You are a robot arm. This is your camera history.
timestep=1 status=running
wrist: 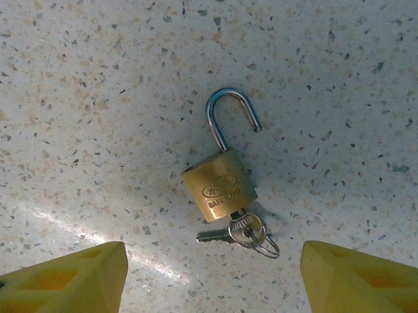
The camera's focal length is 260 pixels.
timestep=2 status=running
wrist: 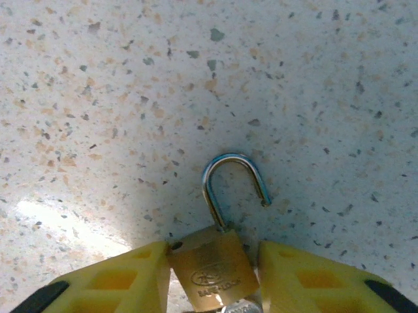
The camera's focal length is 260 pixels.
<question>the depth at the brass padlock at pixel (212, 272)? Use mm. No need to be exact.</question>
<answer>85 mm.</answer>
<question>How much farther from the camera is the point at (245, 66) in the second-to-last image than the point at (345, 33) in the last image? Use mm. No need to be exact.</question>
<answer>29 mm.</answer>
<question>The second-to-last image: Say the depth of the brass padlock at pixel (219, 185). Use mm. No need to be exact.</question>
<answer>105 mm.</answer>
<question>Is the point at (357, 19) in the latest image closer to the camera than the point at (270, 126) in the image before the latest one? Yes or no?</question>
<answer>Yes.</answer>
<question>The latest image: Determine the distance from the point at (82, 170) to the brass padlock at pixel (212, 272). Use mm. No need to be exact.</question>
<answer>57 mm.</answer>
